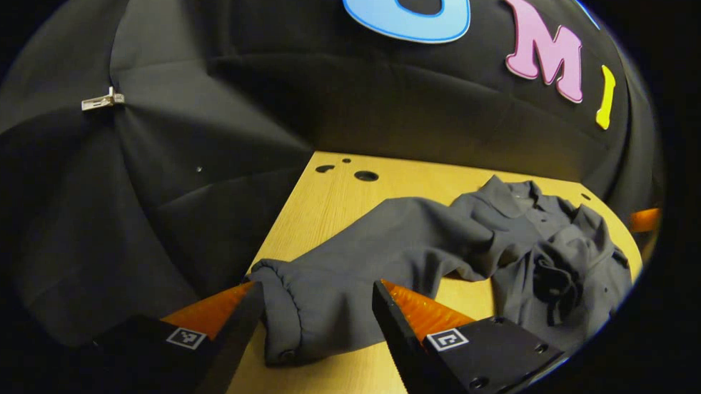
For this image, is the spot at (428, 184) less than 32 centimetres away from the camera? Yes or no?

no

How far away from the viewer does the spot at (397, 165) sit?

The spot at (397, 165) sits about 57.1 centimetres away.

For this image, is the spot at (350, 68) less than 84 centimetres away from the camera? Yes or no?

yes

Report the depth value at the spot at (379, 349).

About 16.4 centimetres from the camera.

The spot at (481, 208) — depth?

The camera is 38.5 centimetres from the spot at (481, 208).

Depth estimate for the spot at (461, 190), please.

Estimated at 48.9 centimetres.

